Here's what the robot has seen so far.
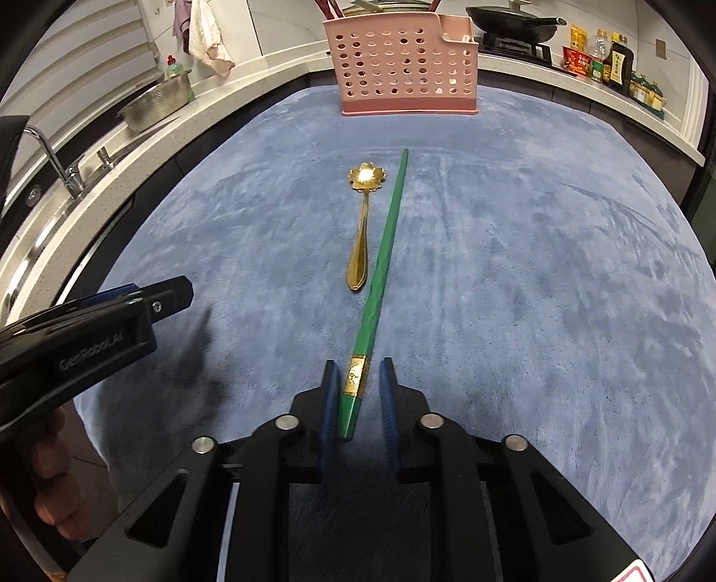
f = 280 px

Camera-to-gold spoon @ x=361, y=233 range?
The depth is 7.0 inches.

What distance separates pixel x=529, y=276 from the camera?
About 5.6 inches.

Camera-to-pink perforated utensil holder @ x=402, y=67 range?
9.6 inches.

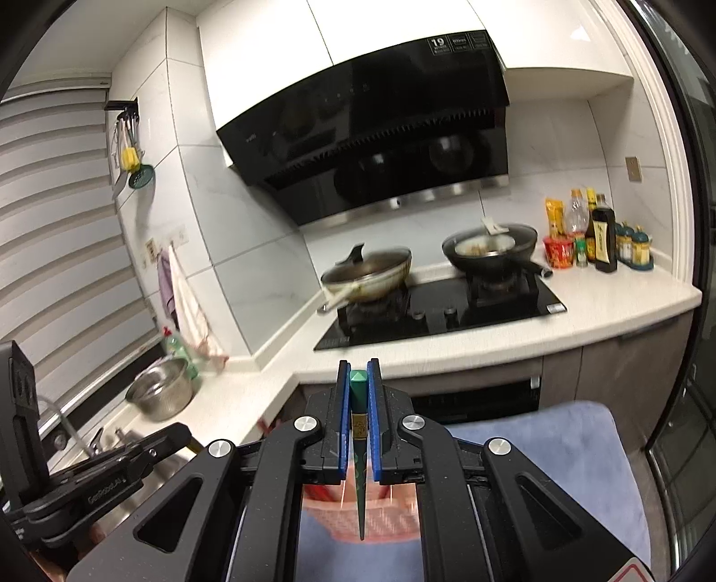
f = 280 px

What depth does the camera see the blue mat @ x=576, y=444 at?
Looks like 12.5 inches.

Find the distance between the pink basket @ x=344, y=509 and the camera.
Estimated at 10.1 inches.

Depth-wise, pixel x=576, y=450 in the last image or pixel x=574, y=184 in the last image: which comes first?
Should be pixel x=576, y=450 in the last image.

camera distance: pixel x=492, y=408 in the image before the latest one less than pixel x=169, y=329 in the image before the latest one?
Yes.

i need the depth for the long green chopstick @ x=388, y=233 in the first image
Close to 6.8 inches.

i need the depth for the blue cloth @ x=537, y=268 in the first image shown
About 5.6 inches.

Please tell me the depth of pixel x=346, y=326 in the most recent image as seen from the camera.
Depth: 36.6 inches.

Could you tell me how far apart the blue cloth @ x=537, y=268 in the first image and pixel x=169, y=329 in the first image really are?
Estimated: 9.7 inches.

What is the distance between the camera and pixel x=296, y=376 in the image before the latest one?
The depth is 5.2 inches.

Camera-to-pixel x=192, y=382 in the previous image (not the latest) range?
Roughly 5.4 inches.

